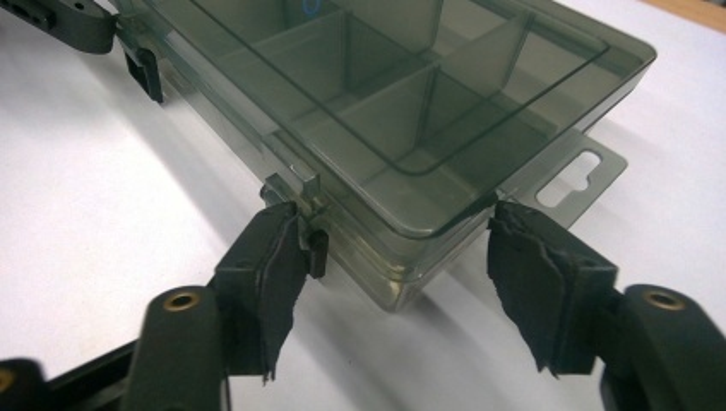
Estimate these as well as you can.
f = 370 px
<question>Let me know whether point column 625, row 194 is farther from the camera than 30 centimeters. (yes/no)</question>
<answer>no</answer>
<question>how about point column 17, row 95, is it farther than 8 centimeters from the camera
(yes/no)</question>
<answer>yes</answer>
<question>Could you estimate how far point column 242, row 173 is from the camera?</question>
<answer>15.3 centimeters</answer>
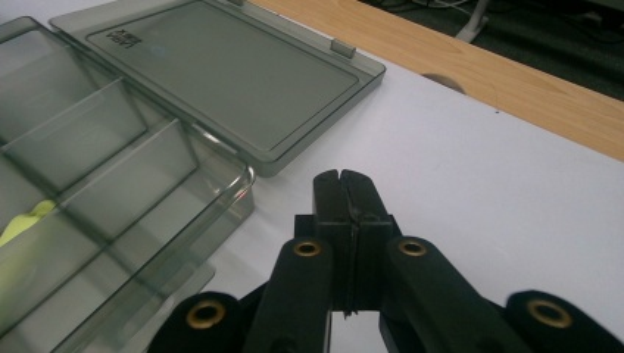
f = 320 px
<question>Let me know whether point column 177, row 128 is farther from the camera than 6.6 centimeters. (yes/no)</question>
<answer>yes</answer>
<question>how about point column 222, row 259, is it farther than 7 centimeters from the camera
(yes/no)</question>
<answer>yes</answer>
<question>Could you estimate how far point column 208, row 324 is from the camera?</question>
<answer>5.5 centimeters</answer>
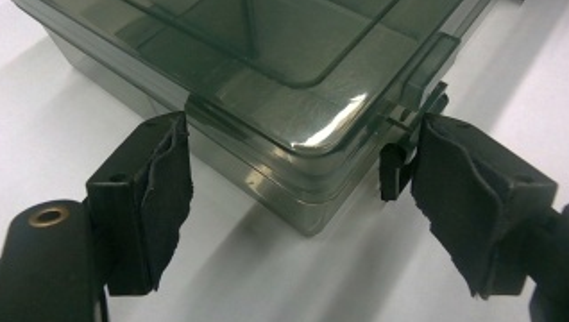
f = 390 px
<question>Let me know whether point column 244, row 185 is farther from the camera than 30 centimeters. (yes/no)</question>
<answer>no</answer>
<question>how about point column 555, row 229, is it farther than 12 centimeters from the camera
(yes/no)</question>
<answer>no</answer>
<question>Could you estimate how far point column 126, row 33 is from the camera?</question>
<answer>10.4 centimeters</answer>
